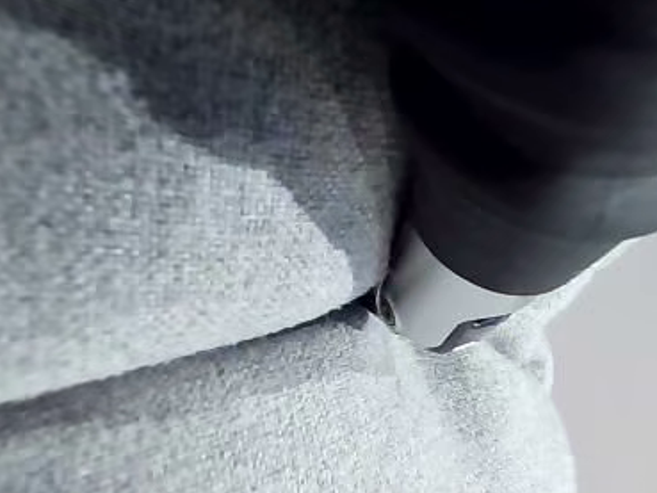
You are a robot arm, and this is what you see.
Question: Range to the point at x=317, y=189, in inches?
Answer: Roughly 2.7in.

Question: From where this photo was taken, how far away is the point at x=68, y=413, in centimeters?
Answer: Roughly 7.7cm.

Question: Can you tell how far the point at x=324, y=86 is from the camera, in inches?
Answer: Estimated at 2.7in.

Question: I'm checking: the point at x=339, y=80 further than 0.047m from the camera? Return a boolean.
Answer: true

